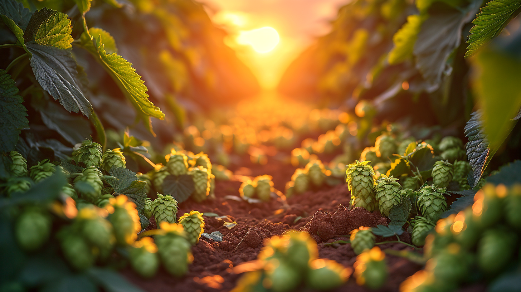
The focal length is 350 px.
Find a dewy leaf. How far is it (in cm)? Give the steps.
Position in the image: (59, 76)
Endpoints: (35, 43), (87, 116)
Apparent size = √((87 - 35)² + (116 - 43)²) = 90 px
Actual size ≈ 9.1 cm
Depth = focal length · actual size / apparent size = 350 · 9.1 / 90 = 35.4 cm
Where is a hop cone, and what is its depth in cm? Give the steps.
Position in the image: (174, 248)
Endpoints: (168, 223), (180, 276)
Apparent size = √((180 - 168)² + (276 - 223)²) = 54 px
Actual size ≈ 4.1 cm
Depth = focal length · actual size / apparent size = 350 · 4.1 / 54 = 26.6 cm
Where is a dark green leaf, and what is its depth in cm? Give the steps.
Position in the image: (179, 186)
Endpoints: (163, 184), (194, 189)
Apparent size = √((194 - 163)² + (189 - 184)²) = 31 px
Actual size ≈ 3.7 cm
Depth = focal length · actual size / apparent size = 350 · 3.7 / 31 = 41.8 cm
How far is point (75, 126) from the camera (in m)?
0.428
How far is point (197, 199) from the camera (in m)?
0.443
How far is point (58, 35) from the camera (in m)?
0.362
